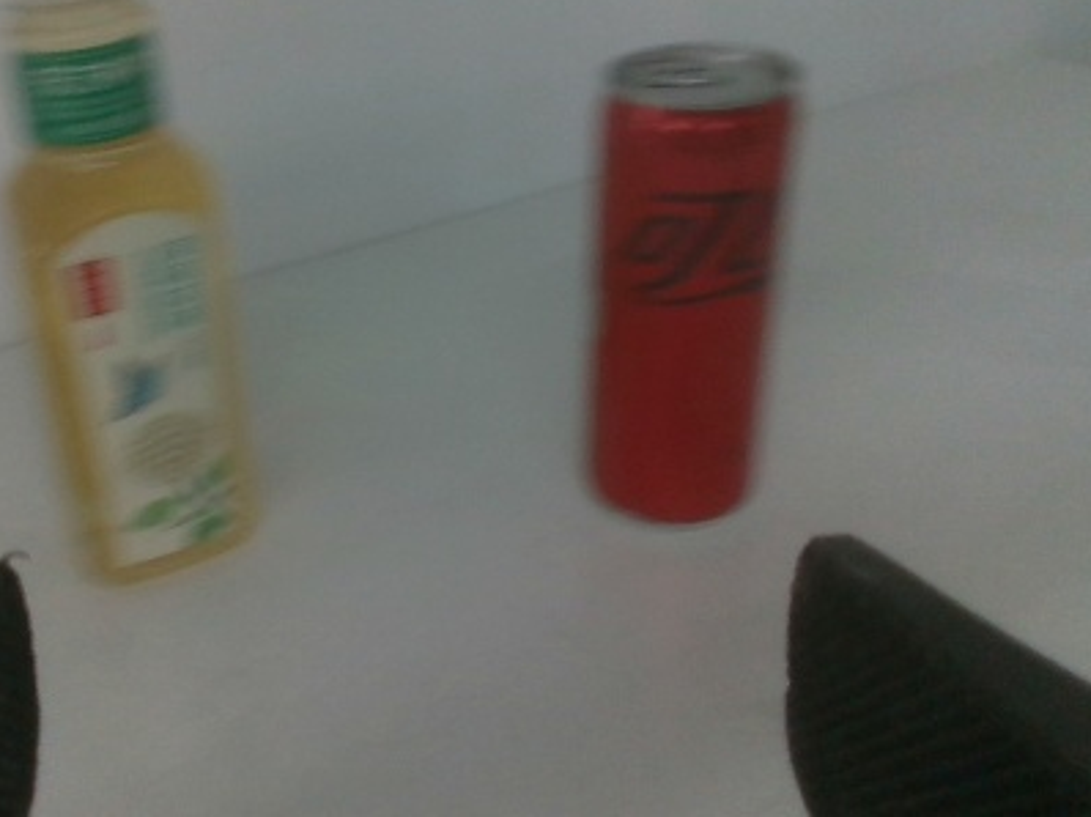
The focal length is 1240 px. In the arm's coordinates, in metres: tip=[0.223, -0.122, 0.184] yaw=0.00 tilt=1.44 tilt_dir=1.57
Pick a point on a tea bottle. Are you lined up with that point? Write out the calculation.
Tea bottle: at (127, 300)
Spot straight below the gripper: below the image
Offset right in the image ≈ -0.078 m
Offset up in the image ≈ 0.239 m
Image right, in the arm's axes = (cos(yaw), sin(yaw)) = (cos(0.00), sin(0.00)) = (1.000, 0.000)
Image up, in the arm's axes = (-sin(yaw), cos(yaw)) = (0.000, 1.000)
Move = offset right × image right + offset up × image up = -0.078 × (1.000, 0.000) + 0.239 × (0.000, 1.000) = (-0.078, 0.239) m
Target = tip + move = (0.223, -0.122) + (-0.078, 0.239) = (0.145, 0.117) m
Distance to move = √((-0.078)² + 0.239²) = 0.251 m
Lined up (within 0.02 m)? 0.251 ≥ 0.02, so no
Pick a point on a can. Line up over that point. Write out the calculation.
Can: at (686, 281)
Spot straight below the gripper: below the image
Offset right in the image ≈ 0.087 m
Offset up in the image ≈ 0.236 m
Image right, in the arm's axes = (cos(yaw), sin(yaw)) = (cos(0.00), sin(0.00)) = (1.000, 0.000)
Image up, in the arm's axes = (-sin(yaw), cos(yaw)) = (0.000, 1.000)
Move = offset right × image right + offset up × image up = 0.087 × (1.000, 0.000) + 0.236 × (0.000, 1.000) = (0.087, 0.236) m
Target = tip + move = (0.223, -0.122) + (0.087, 0.236) = (0.310, 0.114) m
Distance to move = √(0.087² + 0.236²) = 0.252 m
Lined up already (within 0.02 m)? 0.252 ≥ 0.02, so no
